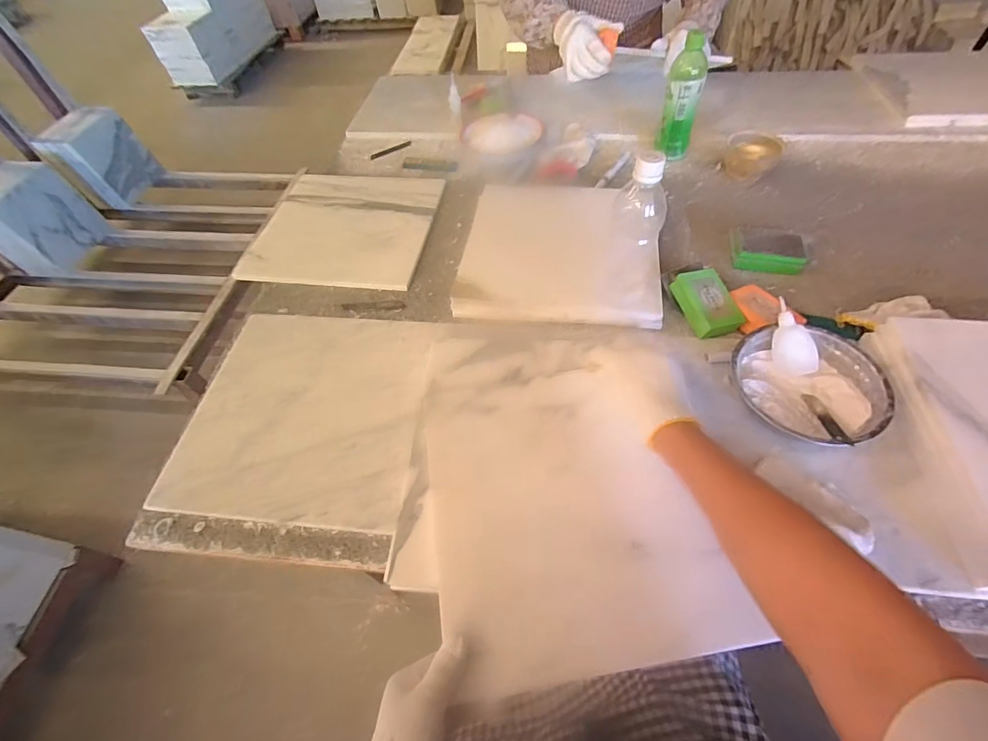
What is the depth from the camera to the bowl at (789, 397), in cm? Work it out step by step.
Opposite edges: (733, 352), (893, 416)
Real size parallel to the image plane ≈ 20.4 cm
Size in pixels = √((893 − 733)² + (416 − 352)²) = 172 px
Focal length ≈ 450 px
Distance from the camera = focal length × real size ÷ size in pixels = 450 × 20.4 ÷ 172 = 53.4 cm
